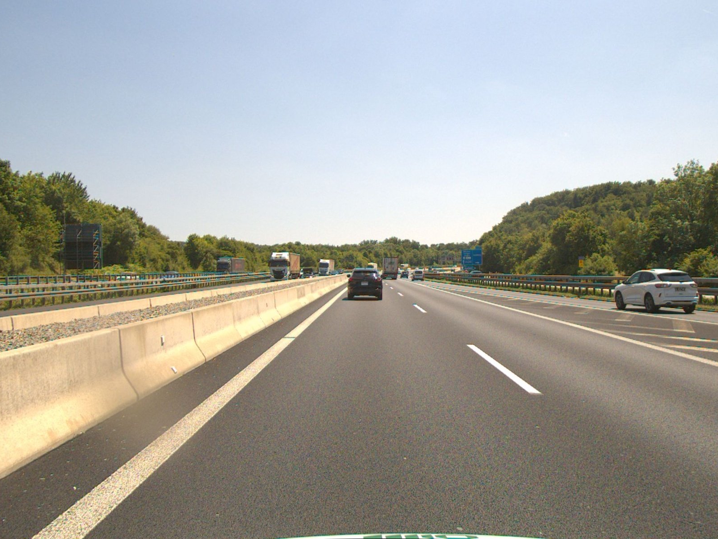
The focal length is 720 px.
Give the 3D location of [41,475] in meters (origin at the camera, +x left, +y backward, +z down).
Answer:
(2.33, -5.41, 1.44)

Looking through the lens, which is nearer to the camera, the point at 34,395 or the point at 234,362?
the point at 34,395

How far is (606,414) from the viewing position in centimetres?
760

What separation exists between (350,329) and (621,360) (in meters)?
7.56

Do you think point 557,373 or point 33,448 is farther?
point 557,373

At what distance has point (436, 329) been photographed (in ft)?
59.9

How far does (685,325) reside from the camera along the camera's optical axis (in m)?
20.0

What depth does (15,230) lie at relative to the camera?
80.9m

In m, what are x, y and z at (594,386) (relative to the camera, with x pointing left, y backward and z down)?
(-3.11, -9.50, 1.48)

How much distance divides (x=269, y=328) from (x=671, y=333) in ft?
32.8

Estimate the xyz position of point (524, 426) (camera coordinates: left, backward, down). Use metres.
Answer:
(-1.63, -7.08, 1.47)

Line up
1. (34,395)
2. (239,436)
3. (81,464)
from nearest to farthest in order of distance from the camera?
(81,464) < (34,395) < (239,436)

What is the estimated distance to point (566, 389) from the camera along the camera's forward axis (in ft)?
30.6

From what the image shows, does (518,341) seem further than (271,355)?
Yes

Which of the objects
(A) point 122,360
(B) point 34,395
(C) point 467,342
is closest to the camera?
(B) point 34,395

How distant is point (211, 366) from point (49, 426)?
517 centimetres

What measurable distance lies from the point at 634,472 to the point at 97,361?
17.5 feet

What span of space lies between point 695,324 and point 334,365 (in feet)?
45.4

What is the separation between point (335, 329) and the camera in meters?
18.3

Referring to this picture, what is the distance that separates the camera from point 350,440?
253 inches

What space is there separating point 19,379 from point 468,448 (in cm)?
376

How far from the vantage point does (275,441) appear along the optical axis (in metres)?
6.39

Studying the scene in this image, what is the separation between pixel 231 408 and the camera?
793 centimetres
